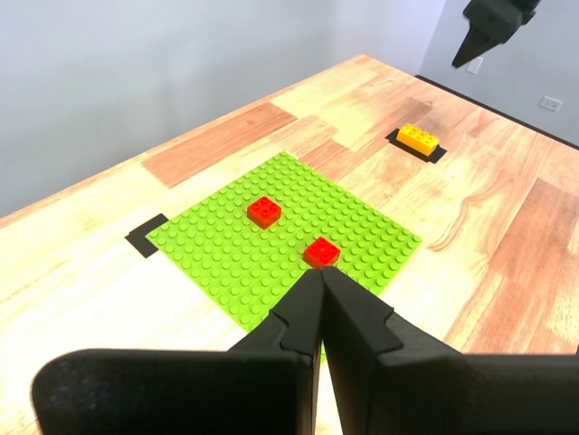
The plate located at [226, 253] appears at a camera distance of 42.8 centimetres.
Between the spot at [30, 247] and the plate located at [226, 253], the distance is 22.5 centimetres.
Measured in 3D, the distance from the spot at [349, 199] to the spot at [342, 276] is 43.1 centimetres.
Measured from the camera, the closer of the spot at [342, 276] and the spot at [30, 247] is the spot at [342, 276].
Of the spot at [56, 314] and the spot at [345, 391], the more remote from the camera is the spot at [56, 314].
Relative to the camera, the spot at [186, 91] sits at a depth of 119.3 centimetres.
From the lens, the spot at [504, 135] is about 69.5 centimetres away.
